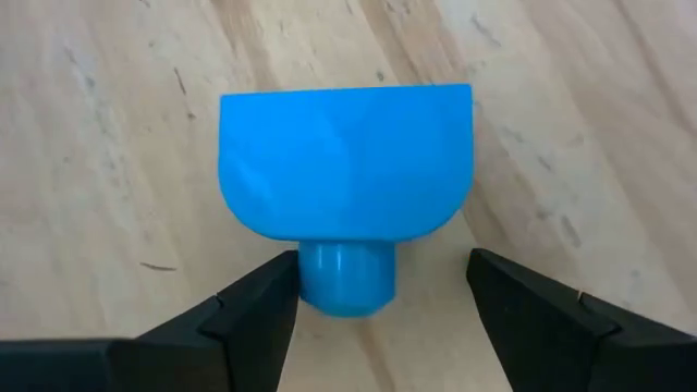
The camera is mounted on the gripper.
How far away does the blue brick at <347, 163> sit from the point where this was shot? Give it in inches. 3.3 inches.
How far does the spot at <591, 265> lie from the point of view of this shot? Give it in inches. 4.3 inches.
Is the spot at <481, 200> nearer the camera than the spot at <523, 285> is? Nope.
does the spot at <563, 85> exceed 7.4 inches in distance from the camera Nope.
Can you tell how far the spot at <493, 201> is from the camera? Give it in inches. 4.5 inches.
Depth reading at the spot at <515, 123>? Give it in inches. 4.5 inches.
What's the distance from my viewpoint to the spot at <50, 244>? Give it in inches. 4.9 inches.
